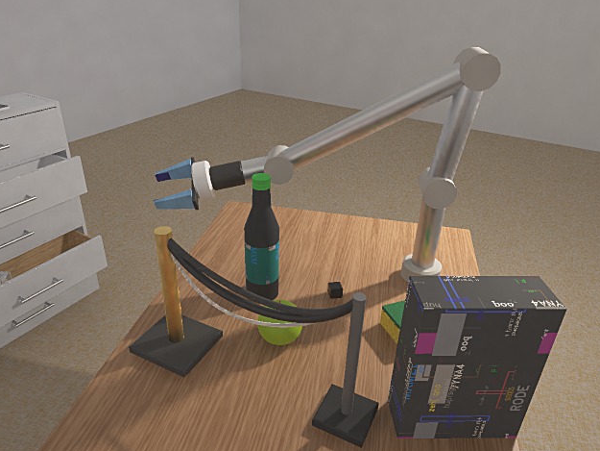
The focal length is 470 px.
### For this image, determine the depth of the box near (x=470, y=355).
Approximately 0.54 meters

### Given 2 meters, is the bottle near (x=261, y=241) nearer the camera than that? Reply YES or NO.
YES

### Which is nearest the camera out of the surface at (x=544, y=438) and the surface at (x=457, y=88)?
The surface at (x=457, y=88)

### Is the surface at (x=537, y=411) nearer to the camera than the surface at (x=559, y=266), or the other way round?
The surface at (x=537, y=411)

